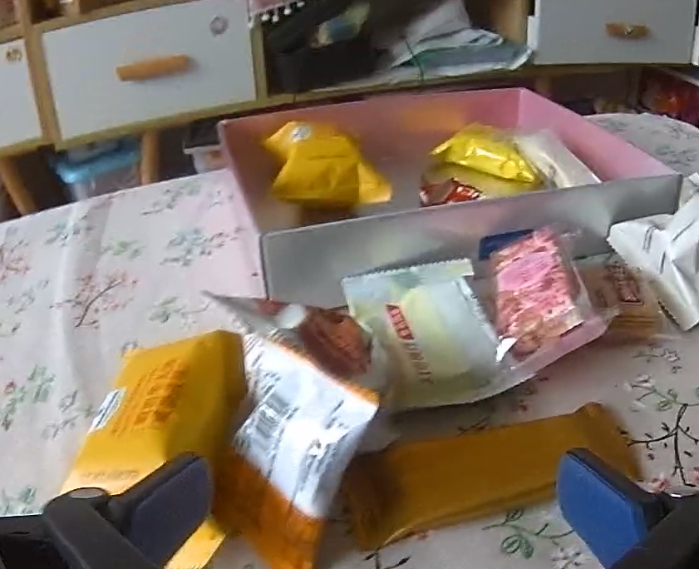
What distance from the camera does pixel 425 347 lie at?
261 millimetres

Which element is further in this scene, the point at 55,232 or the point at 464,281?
the point at 55,232

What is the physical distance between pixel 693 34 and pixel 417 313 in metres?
1.384

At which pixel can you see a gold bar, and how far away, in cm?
(485, 472), 20.7 cm

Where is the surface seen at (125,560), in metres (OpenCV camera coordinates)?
(-0.031, 0.037, 0.075)

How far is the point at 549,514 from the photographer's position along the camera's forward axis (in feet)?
0.651

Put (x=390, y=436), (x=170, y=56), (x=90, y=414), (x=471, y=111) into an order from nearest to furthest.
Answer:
(x=390, y=436) < (x=90, y=414) < (x=471, y=111) < (x=170, y=56)

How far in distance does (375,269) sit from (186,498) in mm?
197

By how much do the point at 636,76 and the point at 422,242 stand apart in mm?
1588

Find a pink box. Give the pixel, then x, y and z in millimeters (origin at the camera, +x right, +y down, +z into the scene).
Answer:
[469, 232], at (59, -26, 305)

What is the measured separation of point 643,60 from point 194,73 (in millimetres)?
973

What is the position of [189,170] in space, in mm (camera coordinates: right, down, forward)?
(-323, -231, 1214)

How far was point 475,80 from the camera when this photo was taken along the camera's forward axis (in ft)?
3.896

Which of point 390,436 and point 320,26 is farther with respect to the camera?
point 320,26

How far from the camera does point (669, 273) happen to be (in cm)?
28.4

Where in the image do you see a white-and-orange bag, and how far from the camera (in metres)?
[294,442], 0.188 metres

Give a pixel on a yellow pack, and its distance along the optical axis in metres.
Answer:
[153,409], 0.190 metres

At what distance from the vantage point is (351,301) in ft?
0.954

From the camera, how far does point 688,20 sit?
3.975 feet

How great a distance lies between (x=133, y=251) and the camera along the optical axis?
38.3 cm

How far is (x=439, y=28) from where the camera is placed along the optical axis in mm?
1158
